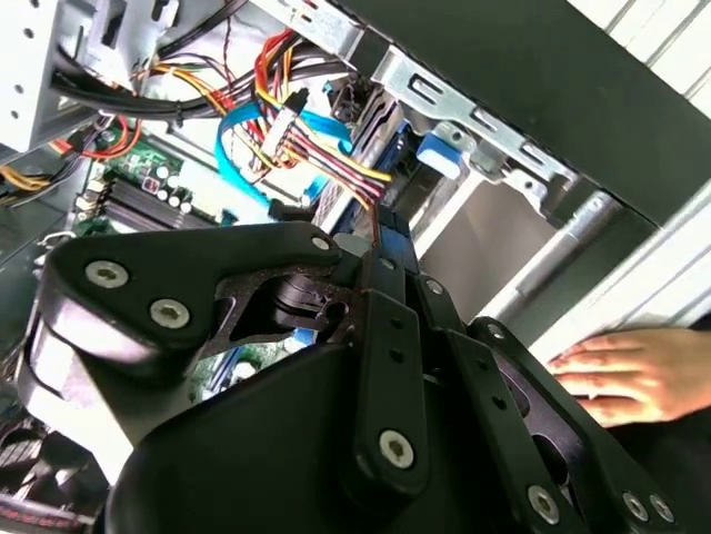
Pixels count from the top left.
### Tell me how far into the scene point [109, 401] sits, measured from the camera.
approximately 6.5 cm

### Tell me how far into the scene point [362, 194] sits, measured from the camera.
approximately 17.5 cm

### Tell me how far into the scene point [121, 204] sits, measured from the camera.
approximately 32.6 cm

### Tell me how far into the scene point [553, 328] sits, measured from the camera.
approximately 18.8 cm

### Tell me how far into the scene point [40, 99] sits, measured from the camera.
approximately 15.4 cm

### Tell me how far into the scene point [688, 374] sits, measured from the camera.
approximately 37.4 cm

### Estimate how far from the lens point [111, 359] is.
approximately 6.7 cm

